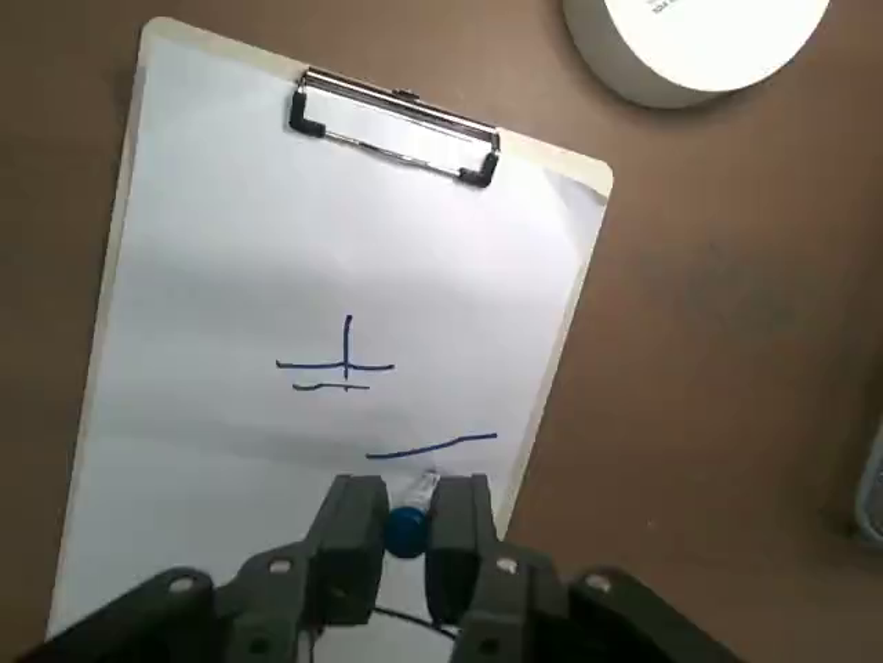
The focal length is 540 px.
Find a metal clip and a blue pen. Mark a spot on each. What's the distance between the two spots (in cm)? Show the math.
Metal clip: pixel (393, 127), depth: about 24.2 cm
Blue pen: pixel (406, 532), depth: about 13.2 cm
Offset across the image: about 14.4 cm
Depth offset = 24.2 - 13.2 = 11.0 cm
Straight-line distance = sqrt(offset across the image^2 + depth offset^2) = sqrt(14.4^2 + 11.0^2) = 18.1 cm
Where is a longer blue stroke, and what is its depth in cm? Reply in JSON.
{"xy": [432, 448], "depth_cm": 28.3}
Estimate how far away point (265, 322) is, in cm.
25.2
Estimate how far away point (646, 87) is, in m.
0.244
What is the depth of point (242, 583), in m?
0.096
